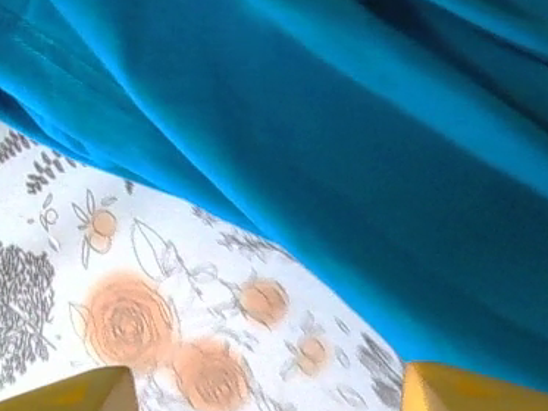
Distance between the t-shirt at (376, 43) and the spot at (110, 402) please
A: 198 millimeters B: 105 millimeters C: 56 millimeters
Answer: B
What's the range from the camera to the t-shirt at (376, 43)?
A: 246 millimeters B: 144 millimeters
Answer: B
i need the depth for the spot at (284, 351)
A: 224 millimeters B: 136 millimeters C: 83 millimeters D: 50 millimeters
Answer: A
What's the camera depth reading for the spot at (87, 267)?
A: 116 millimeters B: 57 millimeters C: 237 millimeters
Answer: C
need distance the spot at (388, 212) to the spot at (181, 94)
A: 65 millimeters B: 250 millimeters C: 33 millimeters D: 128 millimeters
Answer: A
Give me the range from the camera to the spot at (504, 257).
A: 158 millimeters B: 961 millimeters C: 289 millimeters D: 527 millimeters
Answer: A
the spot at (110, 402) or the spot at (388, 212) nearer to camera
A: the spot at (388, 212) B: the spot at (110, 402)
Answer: B
